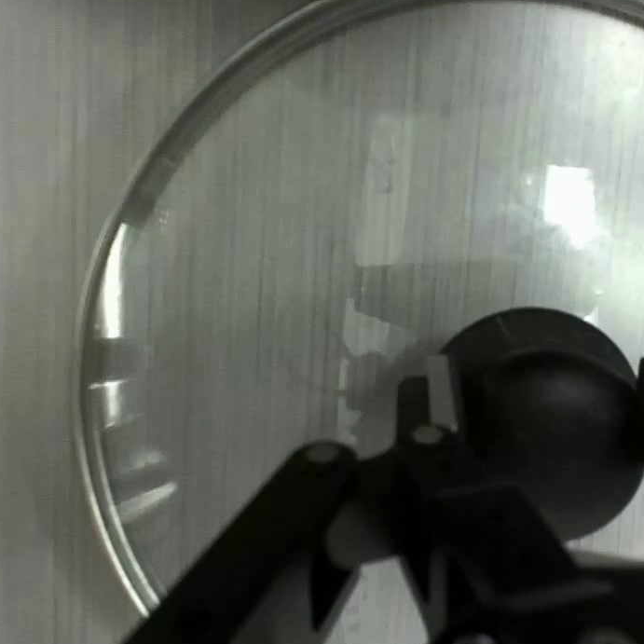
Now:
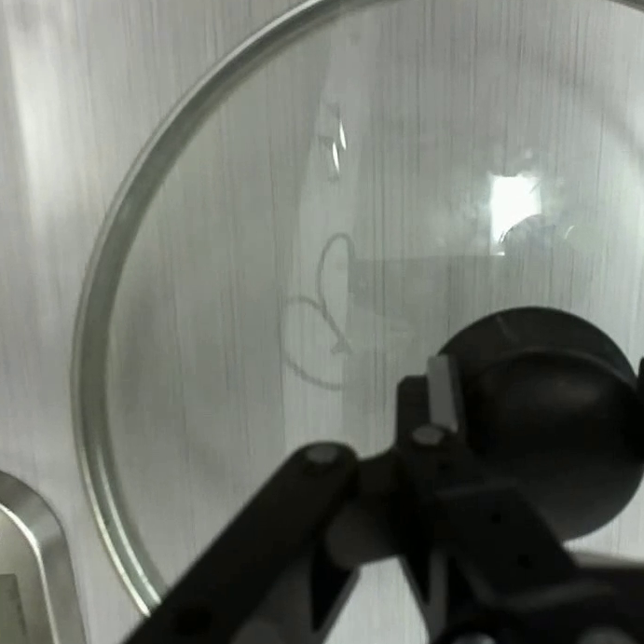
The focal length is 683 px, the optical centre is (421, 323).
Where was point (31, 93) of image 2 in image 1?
out of view
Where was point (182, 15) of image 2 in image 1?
[21, 75]
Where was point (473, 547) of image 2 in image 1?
on the gripper
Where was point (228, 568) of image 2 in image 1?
on the gripper
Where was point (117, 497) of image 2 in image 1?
moved
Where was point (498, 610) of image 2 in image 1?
on the gripper
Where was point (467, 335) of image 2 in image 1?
on the gripper
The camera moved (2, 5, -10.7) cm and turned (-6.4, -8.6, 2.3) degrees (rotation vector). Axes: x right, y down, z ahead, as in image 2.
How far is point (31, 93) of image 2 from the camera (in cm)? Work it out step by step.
Same point in image 1: out of view, so can't triangulate
Depth ~ 33.0 cm
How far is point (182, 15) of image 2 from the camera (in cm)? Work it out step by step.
Same point in image 1: (21, 75)
Lens distortion: small
With the camera's turn undone = (21, 75) rotated by (6.4, 8.6, -2.3) degrees = (124, 21)
Parallax in x = 124 - 182 = -58 px
Pixels from centre = 124 - 421 = -297 px
Depth = (focal length * move right - pixels from centre * move ahead) / parallax = (683 * 2 - (-297) * (-10.7)) / (-58) = (1366 - 3177.9) / (-58) = -1811.9 / (-58) = 31.2 cm
